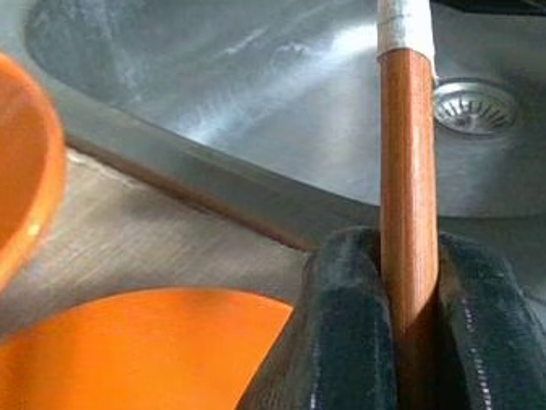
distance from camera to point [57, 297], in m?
0.21
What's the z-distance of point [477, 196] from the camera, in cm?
50
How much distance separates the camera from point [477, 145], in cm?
55
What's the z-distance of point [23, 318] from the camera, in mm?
200
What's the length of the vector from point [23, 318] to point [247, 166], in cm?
9
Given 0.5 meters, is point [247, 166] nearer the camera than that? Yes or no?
yes
